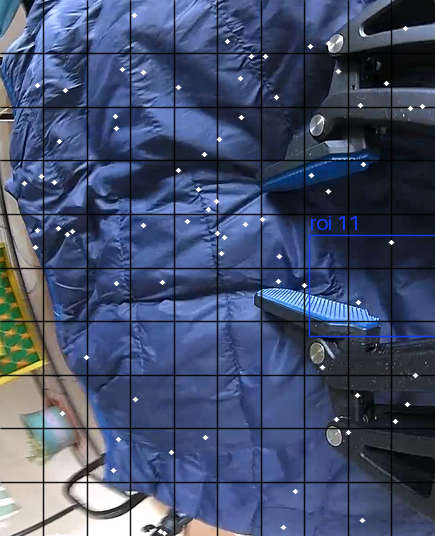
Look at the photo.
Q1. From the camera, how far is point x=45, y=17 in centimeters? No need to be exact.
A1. 15 cm

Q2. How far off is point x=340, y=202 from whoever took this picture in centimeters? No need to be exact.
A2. 11 cm

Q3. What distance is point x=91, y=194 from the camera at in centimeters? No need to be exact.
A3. 17 cm

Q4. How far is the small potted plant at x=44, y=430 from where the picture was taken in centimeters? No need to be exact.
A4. 53 cm

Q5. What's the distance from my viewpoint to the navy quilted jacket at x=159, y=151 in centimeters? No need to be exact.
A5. 13 cm

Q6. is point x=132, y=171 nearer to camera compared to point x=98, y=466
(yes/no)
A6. yes

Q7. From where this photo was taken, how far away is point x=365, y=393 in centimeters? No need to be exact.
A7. 7 cm

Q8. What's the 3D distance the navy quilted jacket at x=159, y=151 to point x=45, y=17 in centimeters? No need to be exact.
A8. 22 cm

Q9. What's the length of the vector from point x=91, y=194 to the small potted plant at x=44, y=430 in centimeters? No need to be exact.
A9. 68 cm

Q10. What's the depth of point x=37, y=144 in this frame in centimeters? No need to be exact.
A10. 18 cm

